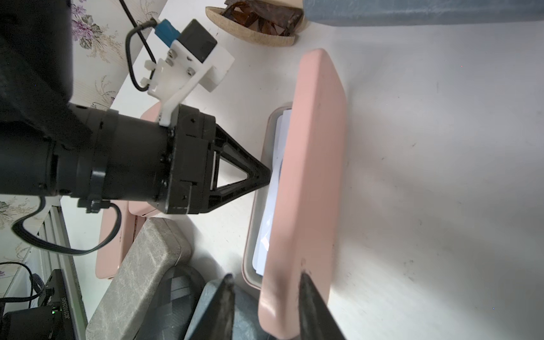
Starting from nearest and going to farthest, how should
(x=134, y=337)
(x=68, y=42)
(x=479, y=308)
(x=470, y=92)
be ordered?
(x=68, y=42), (x=479, y=308), (x=470, y=92), (x=134, y=337)

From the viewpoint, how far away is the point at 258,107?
0.843ft

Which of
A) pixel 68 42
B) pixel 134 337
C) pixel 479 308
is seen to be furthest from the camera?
pixel 134 337

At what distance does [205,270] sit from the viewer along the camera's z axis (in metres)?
0.235

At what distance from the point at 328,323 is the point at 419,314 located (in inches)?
4.53

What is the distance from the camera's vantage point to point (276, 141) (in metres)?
0.226

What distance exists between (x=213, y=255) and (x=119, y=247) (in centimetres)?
15.2

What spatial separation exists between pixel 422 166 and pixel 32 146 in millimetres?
246

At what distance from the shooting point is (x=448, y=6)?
137 millimetres

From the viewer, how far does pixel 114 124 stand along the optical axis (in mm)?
128

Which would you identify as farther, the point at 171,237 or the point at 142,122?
the point at 171,237

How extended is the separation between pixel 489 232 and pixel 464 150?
5.0 centimetres

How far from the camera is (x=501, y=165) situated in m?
0.145

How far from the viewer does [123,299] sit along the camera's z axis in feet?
0.789

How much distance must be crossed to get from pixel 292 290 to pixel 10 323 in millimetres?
468

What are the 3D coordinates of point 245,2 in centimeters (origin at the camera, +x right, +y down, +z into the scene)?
(-3.7, -20.9, 27.9)

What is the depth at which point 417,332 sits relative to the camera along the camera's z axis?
0.470 ft

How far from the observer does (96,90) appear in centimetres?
52.9

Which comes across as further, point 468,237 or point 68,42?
point 468,237

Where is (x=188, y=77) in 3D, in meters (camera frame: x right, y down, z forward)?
(-0.075, -0.077, 0.185)

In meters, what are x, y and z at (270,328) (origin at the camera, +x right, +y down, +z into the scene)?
(-0.001, 0.070, 0.105)

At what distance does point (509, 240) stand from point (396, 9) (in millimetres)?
154
